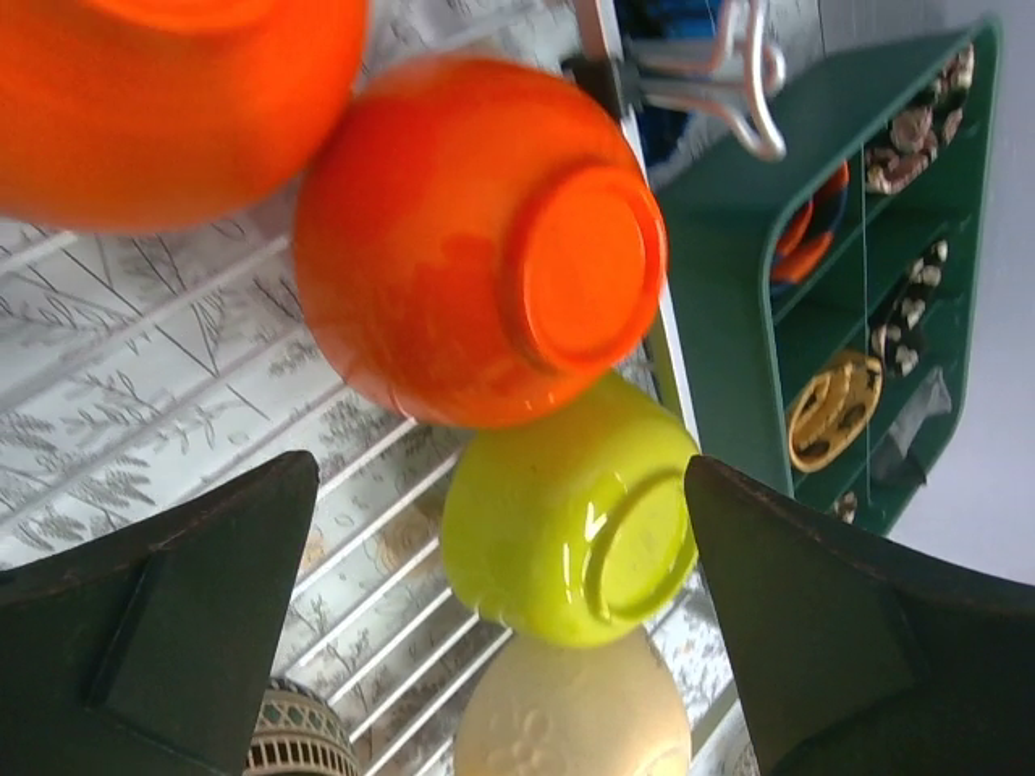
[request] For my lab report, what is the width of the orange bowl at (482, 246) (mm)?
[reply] 96 mm.
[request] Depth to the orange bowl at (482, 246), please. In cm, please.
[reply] 14.2 cm.
